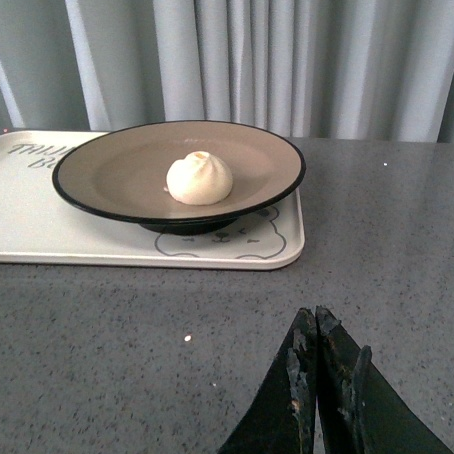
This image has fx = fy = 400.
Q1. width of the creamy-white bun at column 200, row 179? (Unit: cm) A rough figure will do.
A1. approx. 6 centimeters

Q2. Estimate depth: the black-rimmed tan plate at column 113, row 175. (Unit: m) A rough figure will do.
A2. approx. 0.39 meters

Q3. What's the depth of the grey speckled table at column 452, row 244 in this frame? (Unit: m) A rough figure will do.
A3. approx. 0.37 meters

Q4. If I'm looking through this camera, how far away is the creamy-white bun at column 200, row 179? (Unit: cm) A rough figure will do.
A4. approx. 35 centimeters

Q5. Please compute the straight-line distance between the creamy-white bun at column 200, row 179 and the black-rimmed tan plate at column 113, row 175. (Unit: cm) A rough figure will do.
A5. approx. 10 centimeters

